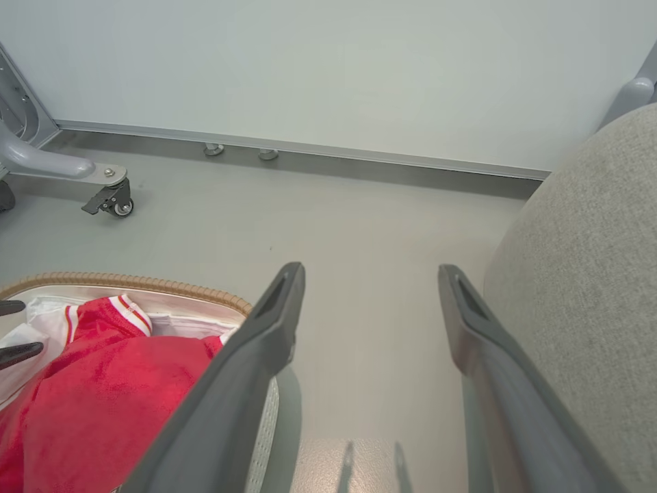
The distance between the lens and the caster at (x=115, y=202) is 57 cm.
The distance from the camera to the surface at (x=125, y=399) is 27 cm.
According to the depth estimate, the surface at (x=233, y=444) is 6 cm from the camera.
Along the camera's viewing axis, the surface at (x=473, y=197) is 58 cm out.
